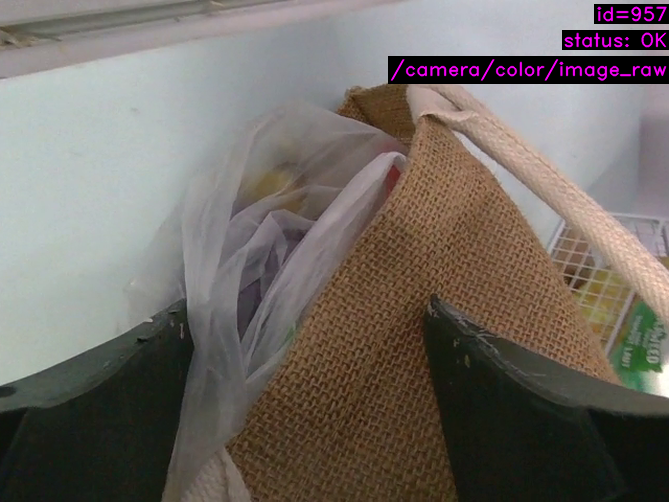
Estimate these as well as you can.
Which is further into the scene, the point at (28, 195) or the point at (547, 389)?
The point at (28, 195).
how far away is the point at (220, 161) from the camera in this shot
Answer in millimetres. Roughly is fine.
208 millimeters.
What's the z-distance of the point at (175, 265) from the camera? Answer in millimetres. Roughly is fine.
203 millimeters.
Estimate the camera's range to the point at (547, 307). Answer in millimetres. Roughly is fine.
144 millimeters.
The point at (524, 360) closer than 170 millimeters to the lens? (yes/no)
Yes.
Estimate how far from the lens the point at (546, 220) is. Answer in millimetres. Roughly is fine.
439 millimeters.
